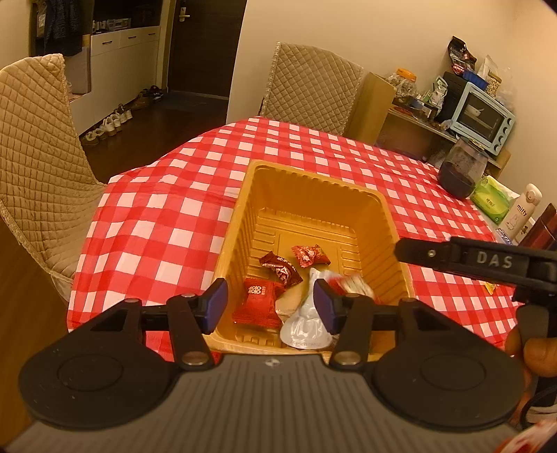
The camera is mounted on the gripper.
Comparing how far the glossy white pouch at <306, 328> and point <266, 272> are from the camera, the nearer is the glossy white pouch at <306, 328>.
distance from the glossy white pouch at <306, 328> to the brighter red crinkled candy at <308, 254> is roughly 10.8 centimeters
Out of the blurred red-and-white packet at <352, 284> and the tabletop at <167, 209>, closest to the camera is the blurred red-and-white packet.
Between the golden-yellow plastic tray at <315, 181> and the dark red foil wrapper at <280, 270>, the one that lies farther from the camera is the golden-yellow plastic tray.
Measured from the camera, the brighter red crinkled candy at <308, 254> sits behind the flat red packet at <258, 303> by 7.6 centimeters.
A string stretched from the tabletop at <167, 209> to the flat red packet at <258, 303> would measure 19.6 centimeters.
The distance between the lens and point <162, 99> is 264.2 centimeters.
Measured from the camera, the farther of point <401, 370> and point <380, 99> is point <380, 99>.
